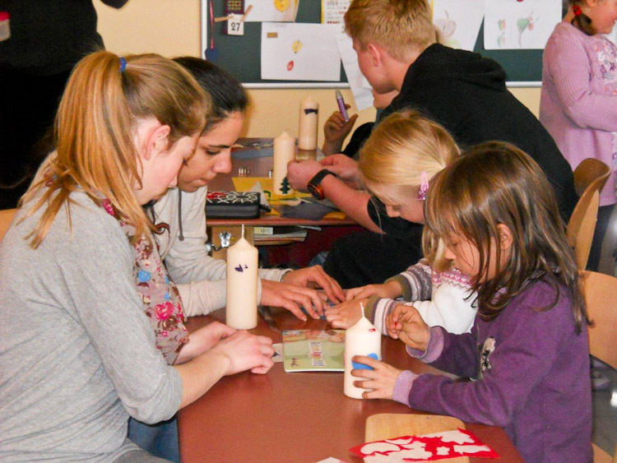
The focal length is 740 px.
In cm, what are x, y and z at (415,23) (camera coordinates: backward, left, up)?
(-239, -35, 67)

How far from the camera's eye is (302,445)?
1.06 m

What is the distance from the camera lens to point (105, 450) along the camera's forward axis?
1184mm

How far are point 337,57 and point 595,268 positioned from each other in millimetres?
1855

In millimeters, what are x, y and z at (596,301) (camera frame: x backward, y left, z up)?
(-1630, -635, -154)

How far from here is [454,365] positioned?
1.39 m

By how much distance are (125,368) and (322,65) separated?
325 cm

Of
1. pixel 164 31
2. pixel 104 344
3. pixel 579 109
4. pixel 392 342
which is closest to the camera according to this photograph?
pixel 104 344

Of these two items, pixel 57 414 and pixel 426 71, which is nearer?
pixel 57 414

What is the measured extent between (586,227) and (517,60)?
7.35 feet

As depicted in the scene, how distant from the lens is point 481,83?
2.22m

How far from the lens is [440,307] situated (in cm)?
157

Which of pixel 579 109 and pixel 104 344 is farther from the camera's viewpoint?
pixel 579 109

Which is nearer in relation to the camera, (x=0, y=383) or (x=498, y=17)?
(x=0, y=383)

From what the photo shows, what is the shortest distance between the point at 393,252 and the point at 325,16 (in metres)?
2.12

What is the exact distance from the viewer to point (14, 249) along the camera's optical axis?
1127mm

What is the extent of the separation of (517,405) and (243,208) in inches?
48.4

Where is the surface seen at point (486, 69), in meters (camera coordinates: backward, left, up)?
(-2.26, -0.55, 0.50)

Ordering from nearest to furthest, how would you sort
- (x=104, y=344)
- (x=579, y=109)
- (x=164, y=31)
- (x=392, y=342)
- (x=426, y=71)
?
(x=104, y=344) < (x=392, y=342) < (x=426, y=71) < (x=579, y=109) < (x=164, y=31)

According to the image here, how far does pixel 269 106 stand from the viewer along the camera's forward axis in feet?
13.7

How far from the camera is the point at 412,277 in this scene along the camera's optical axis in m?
1.82

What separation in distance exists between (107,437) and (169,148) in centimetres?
49

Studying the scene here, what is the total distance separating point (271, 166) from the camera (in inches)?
121
